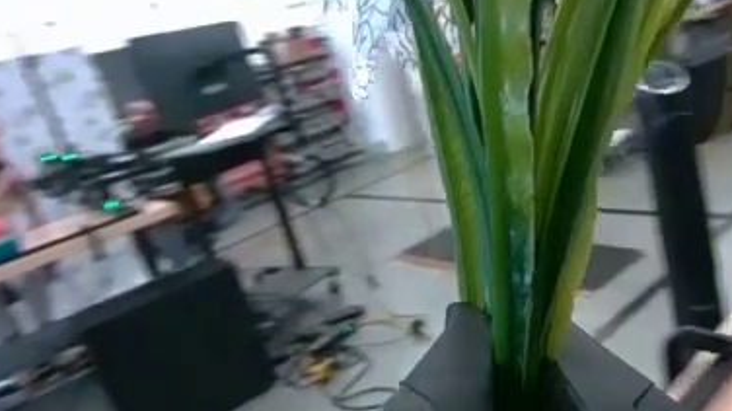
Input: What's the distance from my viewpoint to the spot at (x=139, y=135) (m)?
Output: 3.41 m
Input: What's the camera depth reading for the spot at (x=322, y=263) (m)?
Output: 3.85 m
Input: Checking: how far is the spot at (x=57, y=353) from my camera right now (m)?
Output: 2.51 m
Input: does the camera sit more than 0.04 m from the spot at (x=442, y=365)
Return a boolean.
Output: True
